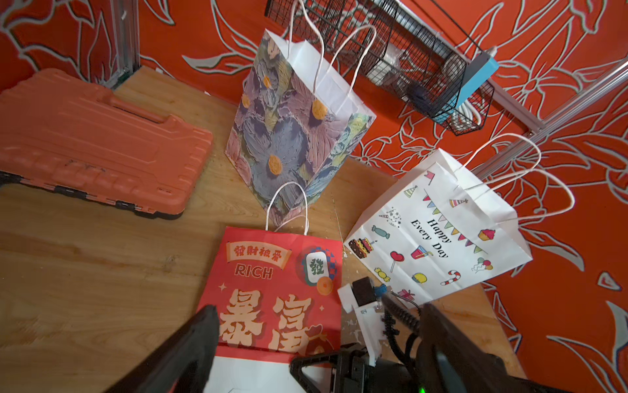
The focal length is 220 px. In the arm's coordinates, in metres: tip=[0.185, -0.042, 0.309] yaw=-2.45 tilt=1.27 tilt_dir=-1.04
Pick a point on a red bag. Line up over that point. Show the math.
Red bag: at (273, 280)
Going straight down, the gripper lands at: (208, 380)
Gap right in the image ≈ 0.050 m
Gap up in the image ≈ 0.111 m
Image right, in the arm's axes = (cos(yaw), sin(yaw)) = (cos(-2.45), sin(-2.45)) = (-0.770, -0.638)
Image up, in the arm's axes = (-sin(yaw), cos(yaw)) = (0.638, -0.770)
Move = gap right × image right + gap up × image up = 0.050 × (-0.770, -0.638) + 0.111 × (0.638, -0.770) = (0.032, -0.117) m
New position = tip + move = (0.185, -0.042) + (0.032, -0.117) = (0.217, -0.159) m
Distance to move = √(0.032² + (-0.117)²) = 0.121 m
Lined up already (within 0.02 m)? 0.121 ≥ 0.02, so no
